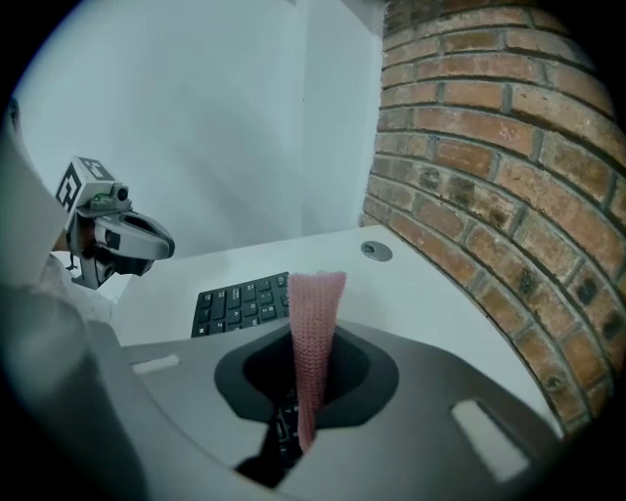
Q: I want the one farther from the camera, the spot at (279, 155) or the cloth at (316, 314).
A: the spot at (279, 155)
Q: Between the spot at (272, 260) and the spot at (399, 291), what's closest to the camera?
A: the spot at (399, 291)
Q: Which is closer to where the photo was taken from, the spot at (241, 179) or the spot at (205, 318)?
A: the spot at (205, 318)
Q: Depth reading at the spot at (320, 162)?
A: 0.355 m
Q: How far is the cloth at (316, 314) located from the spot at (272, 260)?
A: 0.197 m
